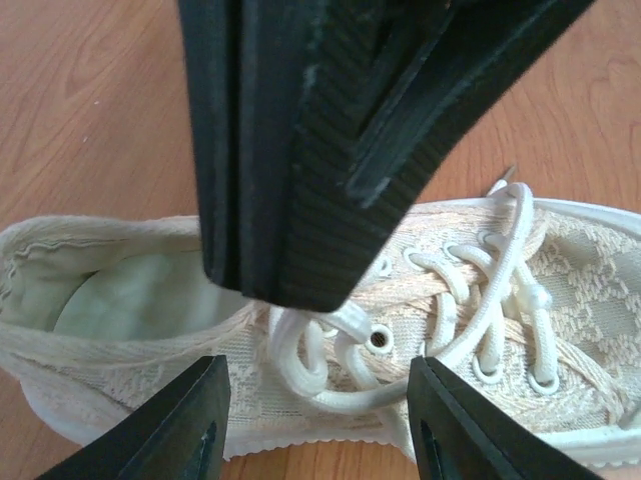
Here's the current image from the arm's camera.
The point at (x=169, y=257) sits 12.9 cm from the camera.
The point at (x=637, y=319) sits 11.5 cm from the camera.
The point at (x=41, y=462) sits 15.0 cm from the camera.
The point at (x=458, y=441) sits 6.6 cm from the camera.
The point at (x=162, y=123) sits 25.2 cm from the camera.
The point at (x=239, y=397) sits 10.6 cm from the camera.
